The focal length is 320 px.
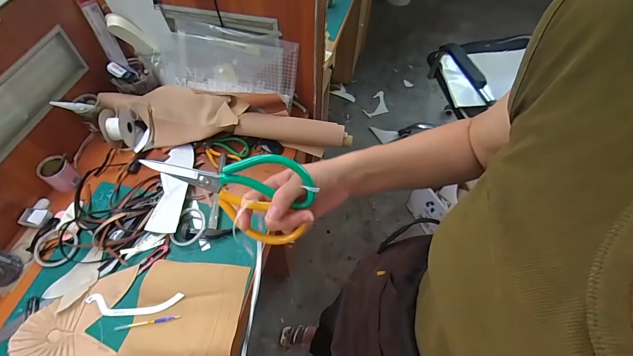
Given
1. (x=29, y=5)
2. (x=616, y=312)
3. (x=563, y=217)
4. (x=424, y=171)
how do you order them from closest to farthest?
(x=616, y=312), (x=563, y=217), (x=424, y=171), (x=29, y=5)

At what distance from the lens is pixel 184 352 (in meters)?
0.570

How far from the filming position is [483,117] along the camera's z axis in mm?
413

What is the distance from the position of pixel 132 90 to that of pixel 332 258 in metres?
0.996

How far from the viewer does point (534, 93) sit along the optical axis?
245 mm

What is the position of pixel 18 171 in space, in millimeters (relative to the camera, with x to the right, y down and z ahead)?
(-679, -14, 678)

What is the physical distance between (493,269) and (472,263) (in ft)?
0.070

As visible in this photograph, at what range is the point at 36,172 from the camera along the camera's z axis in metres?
0.699

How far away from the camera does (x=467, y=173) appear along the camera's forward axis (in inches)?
16.81

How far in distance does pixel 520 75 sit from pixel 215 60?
71.4cm

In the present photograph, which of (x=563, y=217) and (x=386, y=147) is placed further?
(x=386, y=147)

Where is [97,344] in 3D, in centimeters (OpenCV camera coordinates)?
(-41.7, 31.5, 57.3)

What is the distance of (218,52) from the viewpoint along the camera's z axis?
77.8 cm

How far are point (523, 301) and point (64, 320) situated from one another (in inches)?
29.65

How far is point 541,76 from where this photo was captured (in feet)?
0.785

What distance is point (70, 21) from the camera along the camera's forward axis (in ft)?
2.370

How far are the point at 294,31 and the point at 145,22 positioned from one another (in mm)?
375

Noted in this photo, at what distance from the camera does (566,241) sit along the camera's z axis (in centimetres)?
20.5

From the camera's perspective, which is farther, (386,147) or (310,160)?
(310,160)

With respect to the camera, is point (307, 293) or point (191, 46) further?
point (307, 293)

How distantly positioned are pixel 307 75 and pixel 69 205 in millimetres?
673

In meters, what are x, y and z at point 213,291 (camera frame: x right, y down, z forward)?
(-0.213, 0.233, 0.635)

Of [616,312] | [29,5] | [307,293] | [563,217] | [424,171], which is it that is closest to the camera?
[616,312]
